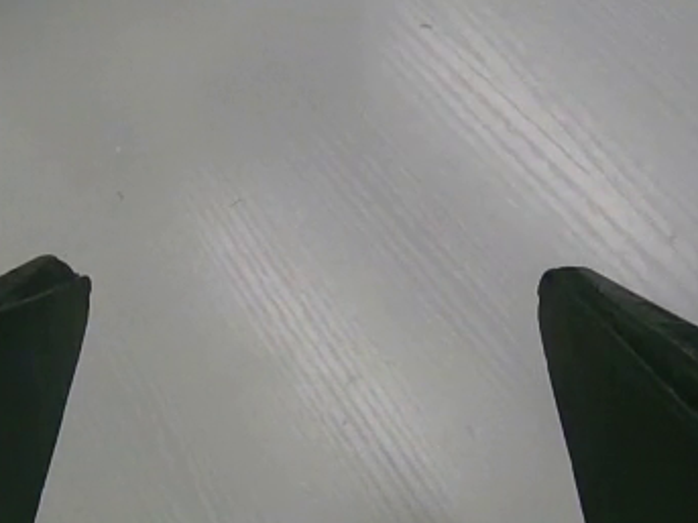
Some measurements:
<question>Determine whether point (117,233) is positioned farther from the camera than point (593,194).</question>
<answer>Yep</answer>
<question>Could you estimate how far point (281,269) is from the camera?</question>
<answer>13.7 in</answer>
<question>Say how far point (625,25) is from point (593,194).</question>
<answer>2.7 in</answer>
<question>Check: point (625,25) nearer than 5.7 in to camera?</question>
<answer>Nope</answer>
<question>How far back is point (96,25) relative to point (367,420), as seen by the camera?</question>
<answer>2.7 in</answer>
<question>Please report the distance between the lens and point (106,357).</question>
<answer>14.6 in</answer>
